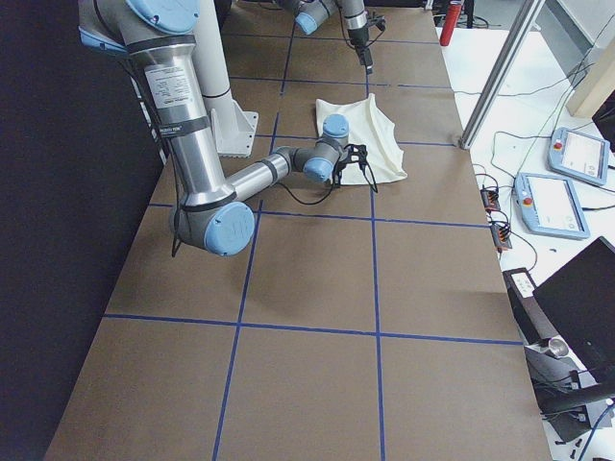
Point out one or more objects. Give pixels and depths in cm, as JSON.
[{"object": "shiny metal cylinder", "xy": [556, 346], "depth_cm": 106.3}, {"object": "red fire extinguisher", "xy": [453, 17], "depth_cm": 196.3}, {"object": "black monitor with stand", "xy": [579, 299], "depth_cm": 86.4}, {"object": "aluminium frame post", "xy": [526, 16], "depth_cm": 101.8}, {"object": "black power strip", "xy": [501, 232], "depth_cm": 128.0}]
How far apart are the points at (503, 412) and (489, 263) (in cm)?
43.5
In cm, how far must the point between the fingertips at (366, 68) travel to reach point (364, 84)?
29.2
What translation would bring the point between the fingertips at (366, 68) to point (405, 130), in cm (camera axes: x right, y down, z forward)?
17.8, 22.2, 8.8
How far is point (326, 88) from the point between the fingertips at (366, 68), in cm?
30.5
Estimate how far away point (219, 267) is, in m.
1.125
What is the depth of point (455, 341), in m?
0.995
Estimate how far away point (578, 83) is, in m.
1.692
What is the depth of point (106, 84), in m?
1.027
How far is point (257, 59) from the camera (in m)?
1.808
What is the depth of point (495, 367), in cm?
95.5
